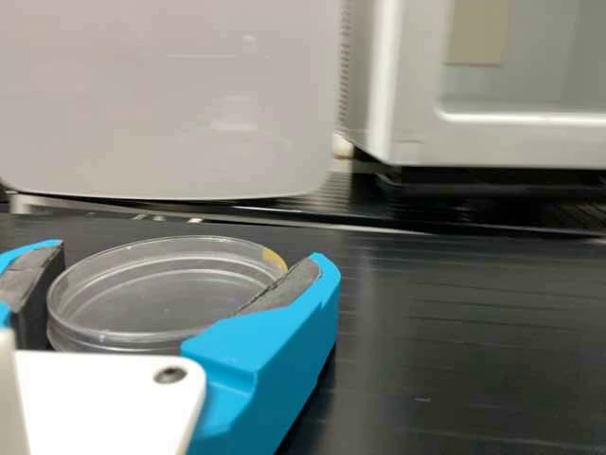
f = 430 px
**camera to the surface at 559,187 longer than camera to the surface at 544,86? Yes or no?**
No.

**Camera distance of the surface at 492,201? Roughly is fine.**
The depth is 13 inches.

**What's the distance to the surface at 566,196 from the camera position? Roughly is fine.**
Depth: 12 inches.

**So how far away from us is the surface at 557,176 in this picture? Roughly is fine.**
Its depth is about 12 inches.

